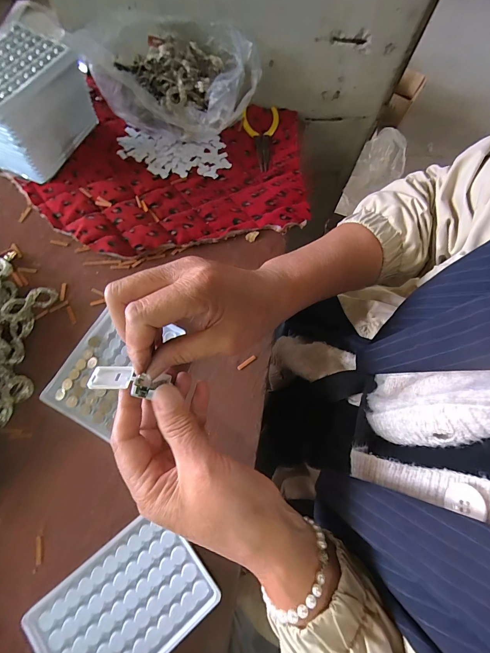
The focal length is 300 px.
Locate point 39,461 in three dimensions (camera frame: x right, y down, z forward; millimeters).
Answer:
(-198, 130, 293)

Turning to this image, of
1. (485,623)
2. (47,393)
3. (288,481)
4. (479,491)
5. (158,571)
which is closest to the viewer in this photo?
(485,623)

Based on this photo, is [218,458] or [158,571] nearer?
[218,458]

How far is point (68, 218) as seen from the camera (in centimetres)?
36.3

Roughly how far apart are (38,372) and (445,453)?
37.2cm

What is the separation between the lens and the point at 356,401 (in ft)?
1.092

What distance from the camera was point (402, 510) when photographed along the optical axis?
0.603 feet

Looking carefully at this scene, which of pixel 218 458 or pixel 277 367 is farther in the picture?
pixel 277 367

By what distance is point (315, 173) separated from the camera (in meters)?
0.531

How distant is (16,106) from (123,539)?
17.17 inches

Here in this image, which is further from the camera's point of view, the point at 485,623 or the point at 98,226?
the point at 98,226

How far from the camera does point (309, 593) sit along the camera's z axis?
191 mm

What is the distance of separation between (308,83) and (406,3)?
0.406ft

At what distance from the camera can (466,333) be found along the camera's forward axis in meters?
0.178

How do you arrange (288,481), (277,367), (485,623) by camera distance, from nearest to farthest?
(485,623)
(288,481)
(277,367)

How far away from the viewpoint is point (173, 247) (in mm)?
360

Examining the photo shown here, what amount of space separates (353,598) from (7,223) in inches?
19.91

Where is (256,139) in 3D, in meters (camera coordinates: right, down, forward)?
(0.017, -0.260, 0.411)

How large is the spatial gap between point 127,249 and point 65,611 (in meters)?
0.335

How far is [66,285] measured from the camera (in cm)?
34.8

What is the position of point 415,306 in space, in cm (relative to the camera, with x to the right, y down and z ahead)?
(14.0, -1.7, 24.3)

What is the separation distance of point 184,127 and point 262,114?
0.397ft

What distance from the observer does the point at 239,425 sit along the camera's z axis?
0.305 metres
